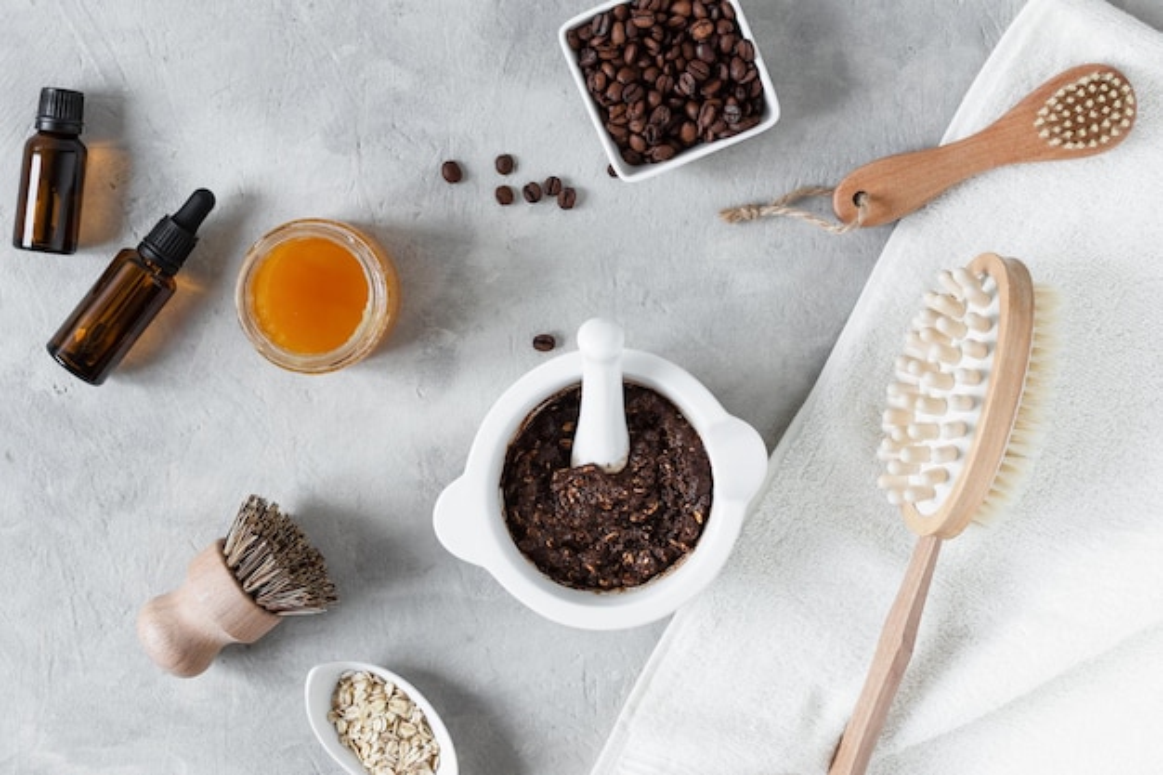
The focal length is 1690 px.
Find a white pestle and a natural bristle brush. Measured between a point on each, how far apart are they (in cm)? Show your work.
White pestle: at (601, 398), depth ~ 68.8 cm
Natural bristle brush: at (1006, 142), depth ~ 75.6 cm
Gap in the image plane ~ 21.4 cm
Depth gap = 75.6 - 68.8 = 6.8 cm
Total distance = sqrt(gap in the image plane**2 + depth gap**2) = sqrt(21.4**2 + 6.8**2) = 22.5 cm
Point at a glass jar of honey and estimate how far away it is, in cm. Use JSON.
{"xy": [316, 296], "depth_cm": 76.8}
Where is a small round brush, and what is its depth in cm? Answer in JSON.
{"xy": [236, 591], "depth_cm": 76.4}
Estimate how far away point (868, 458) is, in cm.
78.2
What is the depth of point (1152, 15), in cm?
77.2
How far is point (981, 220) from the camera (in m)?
0.771
